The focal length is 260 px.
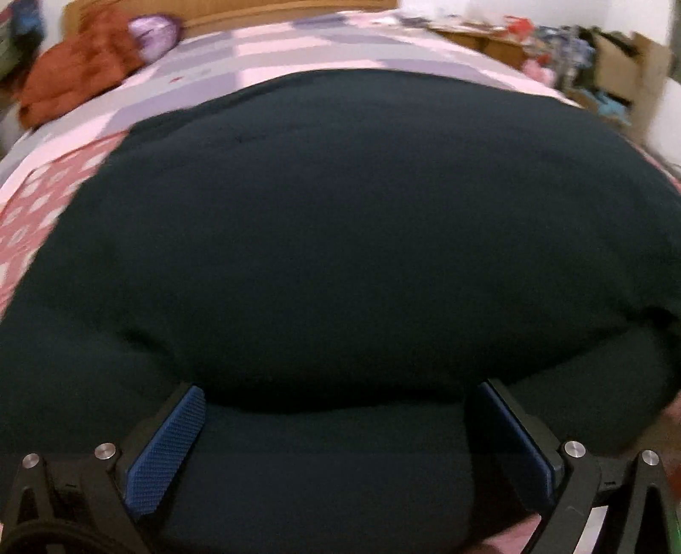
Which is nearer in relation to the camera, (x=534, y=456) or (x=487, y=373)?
(x=534, y=456)

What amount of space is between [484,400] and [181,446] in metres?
0.115

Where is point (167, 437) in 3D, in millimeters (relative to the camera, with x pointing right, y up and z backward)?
(-55, -50, -64)

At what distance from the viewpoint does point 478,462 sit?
6.9cm

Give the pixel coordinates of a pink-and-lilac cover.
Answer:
(264, 46)

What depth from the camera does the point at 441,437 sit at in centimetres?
8.1

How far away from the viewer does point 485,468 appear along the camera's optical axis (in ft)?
0.213

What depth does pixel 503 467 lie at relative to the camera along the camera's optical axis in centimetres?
6.1

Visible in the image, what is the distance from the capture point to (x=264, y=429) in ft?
0.287

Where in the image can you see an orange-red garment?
[76, 72]

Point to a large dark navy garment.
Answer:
(340, 222)

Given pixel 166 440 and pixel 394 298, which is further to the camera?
pixel 394 298

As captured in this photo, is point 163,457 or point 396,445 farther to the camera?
point 396,445

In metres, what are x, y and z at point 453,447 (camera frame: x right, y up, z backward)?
(0.043, -0.059, -0.077)

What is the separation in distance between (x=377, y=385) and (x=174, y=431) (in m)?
0.077

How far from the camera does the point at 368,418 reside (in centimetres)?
9.1

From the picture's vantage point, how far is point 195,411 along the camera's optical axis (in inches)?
3.39

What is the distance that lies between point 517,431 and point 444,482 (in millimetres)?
29

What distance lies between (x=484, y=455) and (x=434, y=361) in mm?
44

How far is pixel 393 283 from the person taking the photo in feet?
0.357
